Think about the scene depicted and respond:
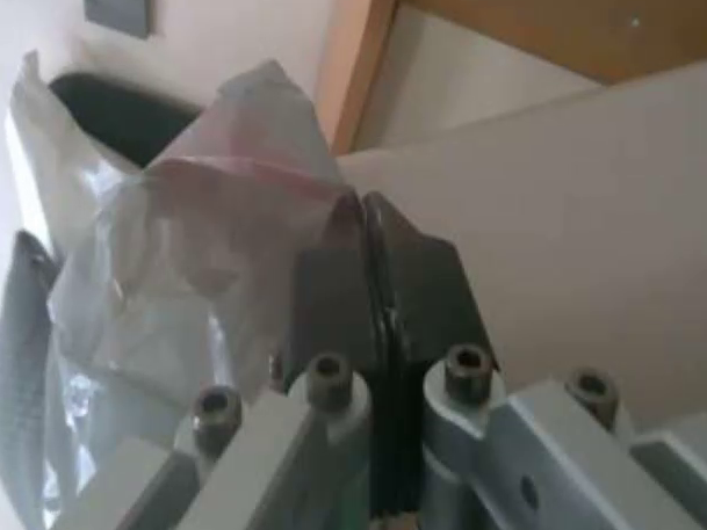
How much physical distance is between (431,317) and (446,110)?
0.827 feet

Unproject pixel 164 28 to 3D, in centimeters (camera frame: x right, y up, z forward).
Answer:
(-25.9, 24.1, 73.4)

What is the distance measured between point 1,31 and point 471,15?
0.738 meters

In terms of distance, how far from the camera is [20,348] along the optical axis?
553 millimetres

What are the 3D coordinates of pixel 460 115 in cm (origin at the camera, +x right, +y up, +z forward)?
(6.4, 6.9, 34.9)

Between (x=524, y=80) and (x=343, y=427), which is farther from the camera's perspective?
(x=524, y=80)

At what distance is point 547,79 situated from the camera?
1.075ft

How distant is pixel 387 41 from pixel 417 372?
0.240 meters

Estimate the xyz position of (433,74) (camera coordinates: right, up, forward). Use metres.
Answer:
(0.046, 0.084, 0.333)

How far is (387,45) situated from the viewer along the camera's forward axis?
321 mm

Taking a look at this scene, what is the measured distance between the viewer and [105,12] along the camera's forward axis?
2.367ft

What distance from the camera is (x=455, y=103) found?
0.344 m

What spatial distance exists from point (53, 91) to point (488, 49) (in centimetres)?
72.8

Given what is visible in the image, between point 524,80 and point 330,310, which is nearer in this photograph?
point 330,310

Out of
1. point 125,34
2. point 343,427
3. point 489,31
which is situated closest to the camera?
point 343,427

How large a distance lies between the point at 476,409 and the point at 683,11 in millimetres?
366

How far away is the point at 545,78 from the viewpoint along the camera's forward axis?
328 mm

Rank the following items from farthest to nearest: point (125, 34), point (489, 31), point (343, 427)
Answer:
point (125, 34), point (489, 31), point (343, 427)

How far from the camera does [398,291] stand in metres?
0.116

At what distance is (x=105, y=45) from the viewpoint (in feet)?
2.492

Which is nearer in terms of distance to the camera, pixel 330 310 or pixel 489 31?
pixel 330 310

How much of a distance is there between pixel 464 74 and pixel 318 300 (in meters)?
0.246

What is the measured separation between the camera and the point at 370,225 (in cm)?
14.0
